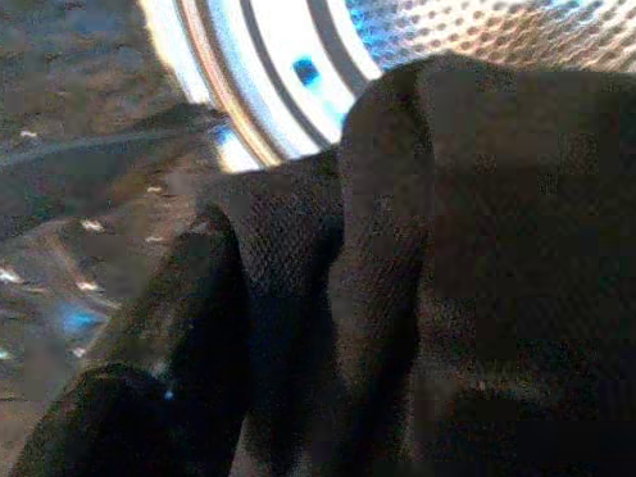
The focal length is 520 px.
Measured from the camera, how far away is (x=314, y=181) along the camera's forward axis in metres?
0.080

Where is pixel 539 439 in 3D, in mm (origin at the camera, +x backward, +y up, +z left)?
(-59, -23, -26)

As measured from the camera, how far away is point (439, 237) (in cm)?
6.9

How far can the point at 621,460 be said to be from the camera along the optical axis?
0.056m

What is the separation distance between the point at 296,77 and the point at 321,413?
0.415m

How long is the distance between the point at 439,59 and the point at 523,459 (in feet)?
0.185

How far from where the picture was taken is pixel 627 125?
2.36 inches

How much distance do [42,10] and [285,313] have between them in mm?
389

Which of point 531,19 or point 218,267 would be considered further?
point 531,19

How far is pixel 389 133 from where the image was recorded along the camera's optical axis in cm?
7.5

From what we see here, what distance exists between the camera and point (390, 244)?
2.81 inches

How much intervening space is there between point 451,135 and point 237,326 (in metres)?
0.040

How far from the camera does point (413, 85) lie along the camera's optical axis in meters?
0.077

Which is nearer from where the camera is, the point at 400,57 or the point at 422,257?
the point at 422,257

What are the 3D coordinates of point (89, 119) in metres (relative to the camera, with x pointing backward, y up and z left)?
(-0.405, 0.090, 0.173)

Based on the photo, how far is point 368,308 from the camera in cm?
7.3

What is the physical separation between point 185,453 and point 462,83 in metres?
0.061

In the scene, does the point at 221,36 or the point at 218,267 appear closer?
the point at 218,267

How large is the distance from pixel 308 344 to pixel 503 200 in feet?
0.116

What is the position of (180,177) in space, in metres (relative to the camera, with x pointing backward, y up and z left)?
(-0.432, 0.050, 0.112)

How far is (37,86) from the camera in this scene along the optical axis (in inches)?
14.89
